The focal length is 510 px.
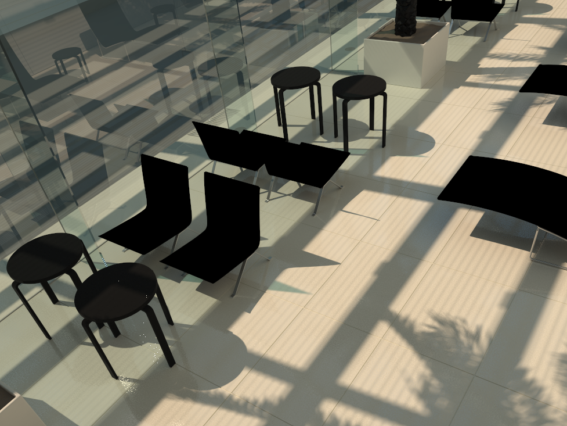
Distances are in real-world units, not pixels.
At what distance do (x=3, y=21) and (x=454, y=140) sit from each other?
5.23 m

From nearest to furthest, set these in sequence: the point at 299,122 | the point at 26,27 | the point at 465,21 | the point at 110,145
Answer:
the point at 26,27
the point at 110,145
the point at 299,122
the point at 465,21

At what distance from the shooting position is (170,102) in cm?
645

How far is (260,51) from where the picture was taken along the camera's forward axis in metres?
7.67

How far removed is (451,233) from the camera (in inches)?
213

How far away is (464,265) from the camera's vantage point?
16.4 ft

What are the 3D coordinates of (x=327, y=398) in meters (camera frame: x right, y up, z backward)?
(0.36, -1.48, -3.89)

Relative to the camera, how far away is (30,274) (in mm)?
4413

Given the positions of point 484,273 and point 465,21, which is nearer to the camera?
point 484,273

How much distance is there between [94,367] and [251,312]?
60.0 inches

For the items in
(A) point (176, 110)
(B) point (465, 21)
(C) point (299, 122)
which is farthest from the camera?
(B) point (465, 21)

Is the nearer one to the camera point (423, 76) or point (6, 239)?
point (6, 239)

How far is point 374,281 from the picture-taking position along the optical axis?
195 inches

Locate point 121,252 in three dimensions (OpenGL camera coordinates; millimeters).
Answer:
(-1866, -453, -5821)

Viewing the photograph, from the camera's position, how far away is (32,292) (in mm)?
5341

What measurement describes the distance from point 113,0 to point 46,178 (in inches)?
75.4

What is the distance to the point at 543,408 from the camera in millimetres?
3613

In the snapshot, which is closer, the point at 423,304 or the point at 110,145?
the point at 423,304

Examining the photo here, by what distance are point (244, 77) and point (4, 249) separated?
3.53 meters

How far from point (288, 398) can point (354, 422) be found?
573 mm

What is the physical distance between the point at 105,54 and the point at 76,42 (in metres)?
0.34

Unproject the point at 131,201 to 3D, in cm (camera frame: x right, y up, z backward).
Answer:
(-183, 13, -623)

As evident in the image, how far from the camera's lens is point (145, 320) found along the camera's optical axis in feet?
16.0
